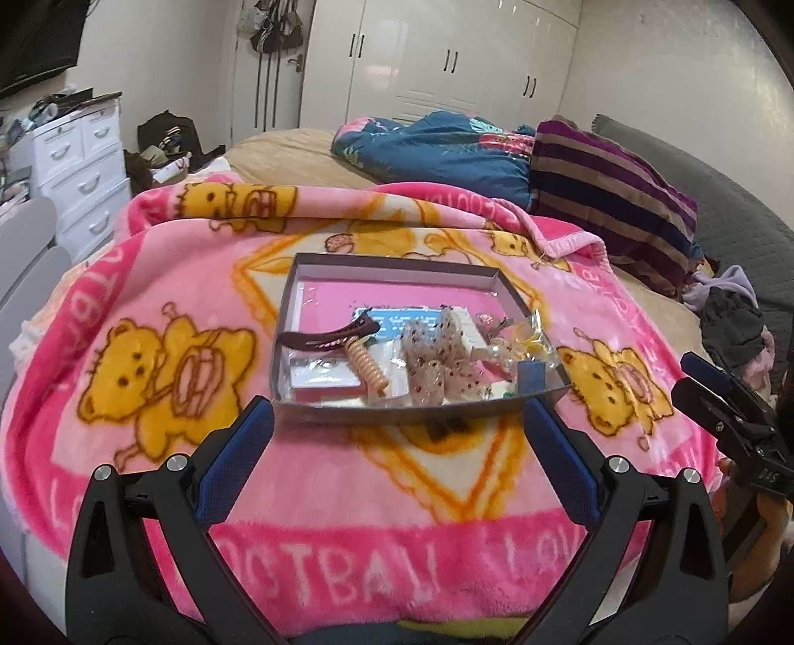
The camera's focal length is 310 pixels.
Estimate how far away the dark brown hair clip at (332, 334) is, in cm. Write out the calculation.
Actual span: about 9.8 cm
Edge pixels: (285, 346), (379, 323)
Span in the image = sqrt((379 - 285)^2 + (346 - 323)^2) = 97 px
Depth = focal length * actual span / span in the image = 310 * 9.8 / 97 = 31.3 cm
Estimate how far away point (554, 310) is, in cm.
45.7
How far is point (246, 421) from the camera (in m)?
0.089
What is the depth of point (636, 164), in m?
0.566
